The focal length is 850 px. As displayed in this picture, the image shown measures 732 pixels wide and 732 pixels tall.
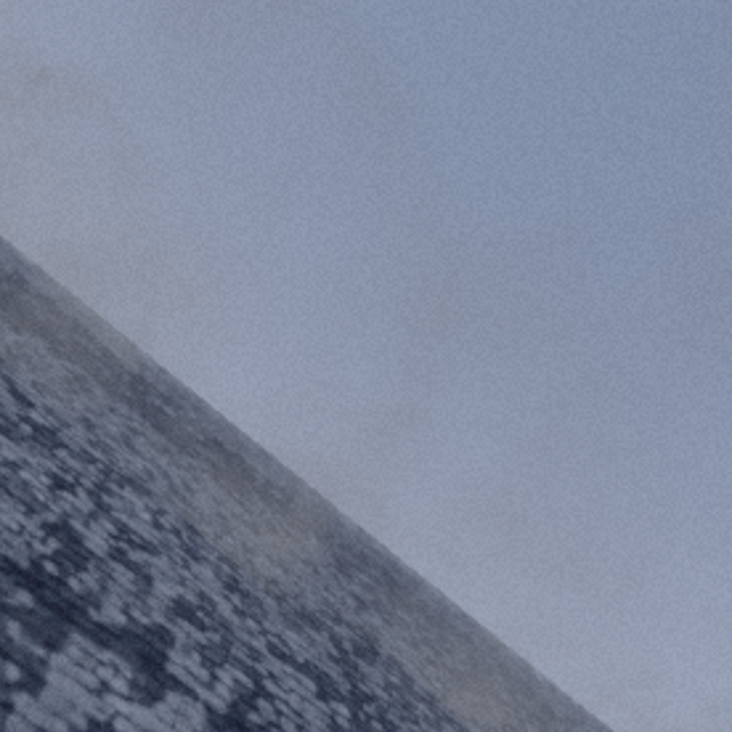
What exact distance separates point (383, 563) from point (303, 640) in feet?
11.3

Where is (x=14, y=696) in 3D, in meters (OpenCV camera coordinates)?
(-2.32, 2.14, 5.56)

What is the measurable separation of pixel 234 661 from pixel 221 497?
9.17ft

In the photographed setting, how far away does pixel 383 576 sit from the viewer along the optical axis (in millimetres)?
12257

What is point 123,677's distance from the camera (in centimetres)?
651

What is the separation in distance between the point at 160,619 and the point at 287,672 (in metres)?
1.56

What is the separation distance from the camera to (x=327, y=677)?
8.90 metres

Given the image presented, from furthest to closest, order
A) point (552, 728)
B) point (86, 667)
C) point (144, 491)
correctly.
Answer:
point (552, 728) → point (144, 491) → point (86, 667)

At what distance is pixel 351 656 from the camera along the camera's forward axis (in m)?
9.67

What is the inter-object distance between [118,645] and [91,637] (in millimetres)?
259

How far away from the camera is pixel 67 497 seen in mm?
7804

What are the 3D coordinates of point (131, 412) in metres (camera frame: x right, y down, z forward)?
(-2.93, 0.55, 10.29)

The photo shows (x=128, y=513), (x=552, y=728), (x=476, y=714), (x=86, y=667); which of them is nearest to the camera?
(x=86, y=667)

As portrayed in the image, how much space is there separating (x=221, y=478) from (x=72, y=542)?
11.6 ft

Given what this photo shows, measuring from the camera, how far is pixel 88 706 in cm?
600

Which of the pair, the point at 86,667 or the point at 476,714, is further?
the point at 476,714

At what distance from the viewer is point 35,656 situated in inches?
235

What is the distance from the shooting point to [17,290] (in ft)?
34.0

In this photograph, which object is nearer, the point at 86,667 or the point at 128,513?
the point at 86,667

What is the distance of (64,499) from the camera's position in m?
7.74

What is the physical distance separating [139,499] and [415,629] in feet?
15.2

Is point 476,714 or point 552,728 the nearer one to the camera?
point 476,714

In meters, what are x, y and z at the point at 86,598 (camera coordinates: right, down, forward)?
(-2.31, 1.86, 6.89)
